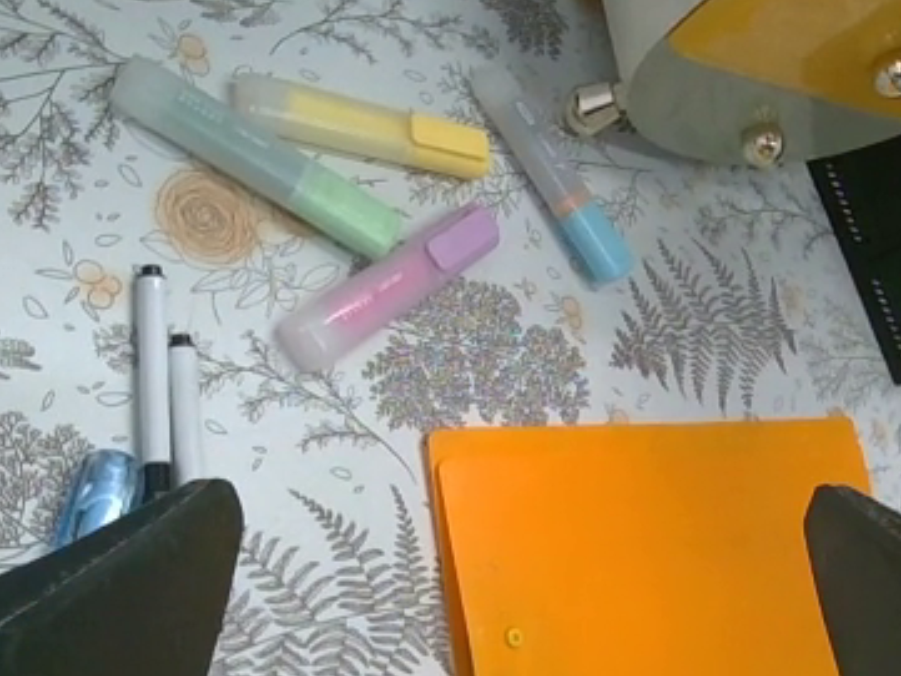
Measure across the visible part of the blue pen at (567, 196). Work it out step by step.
Physical span ≈ 11.9 cm
Opposite edges: (486, 67), (619, 278)
Apparent span = √((619 - 486)² + (278 - 67)²) = 249 px
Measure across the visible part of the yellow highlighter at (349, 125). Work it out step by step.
Physical span ≈ 11.4 cm
Opposite edges: (233, 97), (488, 160)
Apparent span = √((488 - 233)² + (160 - 97)²) = 263 px
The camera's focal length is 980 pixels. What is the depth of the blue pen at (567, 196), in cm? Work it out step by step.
Distance from the camera = focal length · physical span / apparent span = 980 · 11.9 / 249 = 46.8 cm
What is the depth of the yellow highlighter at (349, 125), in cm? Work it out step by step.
Distance from the camera = focal length · physical span / apparent span = 980 · 11.4 / 263 = 42.5 cm
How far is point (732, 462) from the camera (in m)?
0.52
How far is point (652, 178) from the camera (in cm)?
54.1
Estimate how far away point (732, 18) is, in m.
0.40
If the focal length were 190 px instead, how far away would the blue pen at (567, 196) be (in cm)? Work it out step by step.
Distance from the camera = focal length · physical span / apparent span = 190 · 11.9 / 249 = 9.1 cm
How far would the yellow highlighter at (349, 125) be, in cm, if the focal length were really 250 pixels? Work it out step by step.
Distance from the camera = focal length · physical span / apparent span = 250 · 11.4 / 263 = 10.8 cm
